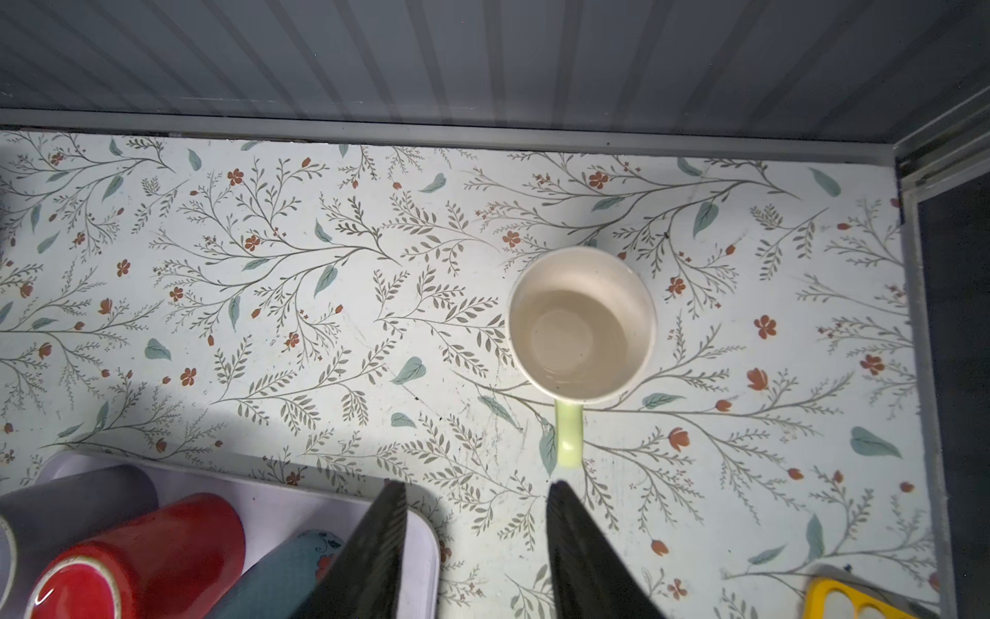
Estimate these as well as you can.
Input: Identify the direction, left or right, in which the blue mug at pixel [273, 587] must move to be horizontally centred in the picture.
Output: right
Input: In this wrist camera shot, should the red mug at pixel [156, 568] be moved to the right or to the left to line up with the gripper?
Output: right
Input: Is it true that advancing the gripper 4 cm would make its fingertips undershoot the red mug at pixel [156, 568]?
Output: yes
